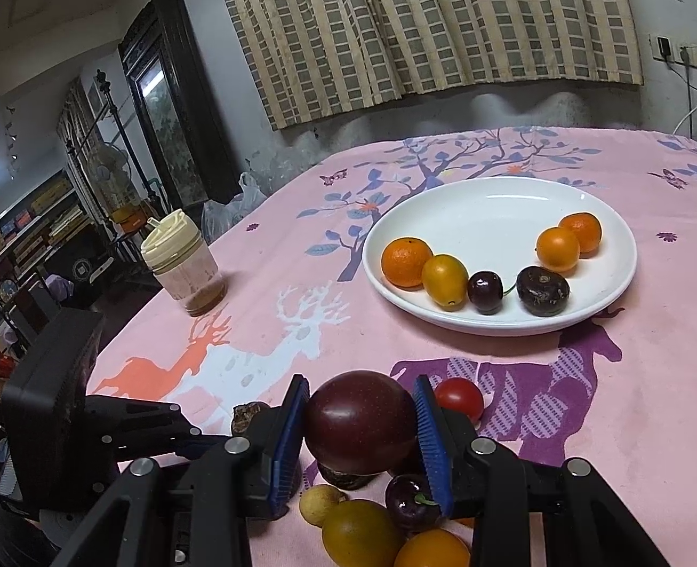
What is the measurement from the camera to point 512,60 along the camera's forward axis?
2.368 feet

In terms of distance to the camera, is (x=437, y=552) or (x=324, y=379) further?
(x=324, y=379)

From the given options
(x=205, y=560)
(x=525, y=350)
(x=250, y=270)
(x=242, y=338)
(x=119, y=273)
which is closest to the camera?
(x=205, y=560)

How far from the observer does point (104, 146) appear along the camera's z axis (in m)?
1.721

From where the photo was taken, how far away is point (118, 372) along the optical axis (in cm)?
34.9

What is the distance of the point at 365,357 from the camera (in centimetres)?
24.6

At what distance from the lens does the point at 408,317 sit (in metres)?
0.262

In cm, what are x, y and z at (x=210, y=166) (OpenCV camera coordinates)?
(-70.1, -60.0, 149.7)

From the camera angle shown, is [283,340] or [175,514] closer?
[175,514]

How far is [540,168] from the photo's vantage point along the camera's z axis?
404 millimetres

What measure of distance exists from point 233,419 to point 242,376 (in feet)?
0.209

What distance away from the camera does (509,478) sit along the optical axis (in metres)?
0.060

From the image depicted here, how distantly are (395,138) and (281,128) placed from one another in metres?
0.507

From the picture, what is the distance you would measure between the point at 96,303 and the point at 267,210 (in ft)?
12.345

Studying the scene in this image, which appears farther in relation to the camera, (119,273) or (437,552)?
(119,273)

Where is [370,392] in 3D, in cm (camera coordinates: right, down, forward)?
(0.8, 3.9, 11.4)

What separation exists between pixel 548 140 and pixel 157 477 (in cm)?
67.6

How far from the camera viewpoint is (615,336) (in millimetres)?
172

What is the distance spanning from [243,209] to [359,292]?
1.145 m

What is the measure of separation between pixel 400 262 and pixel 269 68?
1319 mm

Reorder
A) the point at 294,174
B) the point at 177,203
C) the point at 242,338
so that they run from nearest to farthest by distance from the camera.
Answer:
the point at 242,338 < the point at 294,174 < the point at 177,203

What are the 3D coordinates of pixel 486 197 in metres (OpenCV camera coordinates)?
(0.163, -0.104, 0.359)

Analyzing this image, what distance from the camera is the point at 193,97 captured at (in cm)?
131.4
